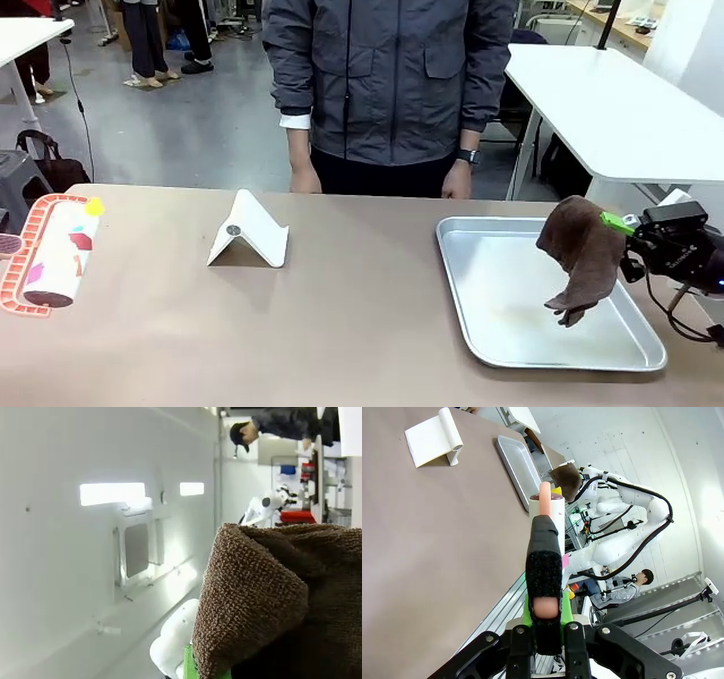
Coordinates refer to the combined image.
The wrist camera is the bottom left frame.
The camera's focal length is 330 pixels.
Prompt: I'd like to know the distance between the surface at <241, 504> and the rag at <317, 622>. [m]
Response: 5.76

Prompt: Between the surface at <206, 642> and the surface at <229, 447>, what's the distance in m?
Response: 5.86

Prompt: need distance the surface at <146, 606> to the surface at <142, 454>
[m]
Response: 1.61

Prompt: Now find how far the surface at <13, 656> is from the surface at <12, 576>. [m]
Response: 0.53

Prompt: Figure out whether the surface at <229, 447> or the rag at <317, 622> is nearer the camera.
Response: rag at <317, 622>

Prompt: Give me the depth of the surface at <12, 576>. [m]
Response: 1.81

